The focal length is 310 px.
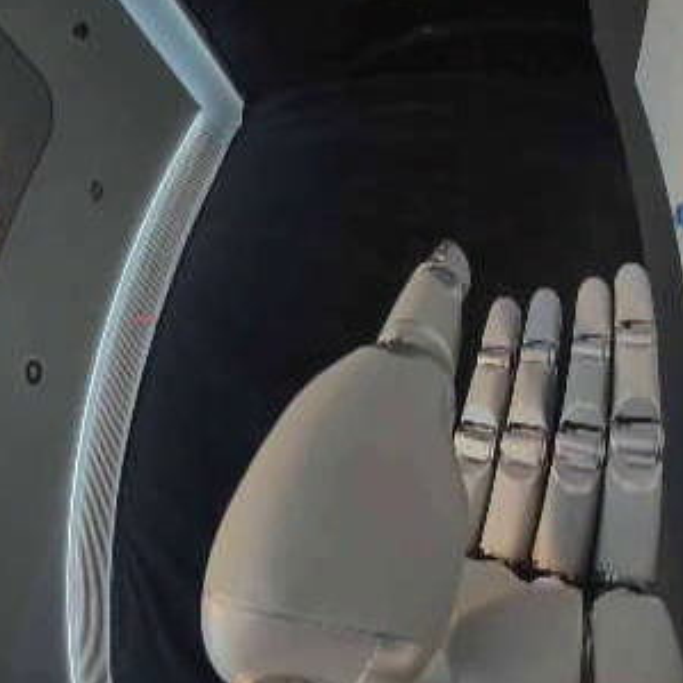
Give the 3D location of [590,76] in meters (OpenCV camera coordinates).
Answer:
(0.735, -0.723, 0.629)

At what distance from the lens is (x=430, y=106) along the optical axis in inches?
36.05

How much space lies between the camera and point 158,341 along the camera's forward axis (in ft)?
4.624

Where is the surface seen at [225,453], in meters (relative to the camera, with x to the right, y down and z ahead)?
(-0.388, 0.279, 0.954)

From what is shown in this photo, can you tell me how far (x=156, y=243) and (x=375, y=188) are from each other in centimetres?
122.7

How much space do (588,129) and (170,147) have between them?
187.9 centimetres

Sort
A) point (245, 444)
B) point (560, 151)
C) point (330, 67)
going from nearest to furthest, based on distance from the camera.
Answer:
point (560, 151) < point (245, 444) < point (330, 67)

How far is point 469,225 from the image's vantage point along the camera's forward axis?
0.714 metres

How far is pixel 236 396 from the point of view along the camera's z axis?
986 millimetres

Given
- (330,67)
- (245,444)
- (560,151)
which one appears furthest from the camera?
(330,67)

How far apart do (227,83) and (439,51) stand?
4.224ft

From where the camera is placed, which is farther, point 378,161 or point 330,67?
point 330,67

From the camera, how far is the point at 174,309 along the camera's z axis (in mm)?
1389

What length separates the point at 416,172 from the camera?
0.852m

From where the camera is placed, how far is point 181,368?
1.221 meters

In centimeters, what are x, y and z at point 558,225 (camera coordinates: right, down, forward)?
(49.7, -23.7, 58.2)

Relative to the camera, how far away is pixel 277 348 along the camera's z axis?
0.934m

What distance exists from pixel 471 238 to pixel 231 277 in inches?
34.81

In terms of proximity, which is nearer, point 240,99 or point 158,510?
point 158,510

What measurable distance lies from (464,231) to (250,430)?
0.759 m

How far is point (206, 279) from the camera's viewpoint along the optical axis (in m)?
1.286

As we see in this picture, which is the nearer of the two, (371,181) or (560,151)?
(560,151)

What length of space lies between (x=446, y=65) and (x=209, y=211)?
47.49 inches
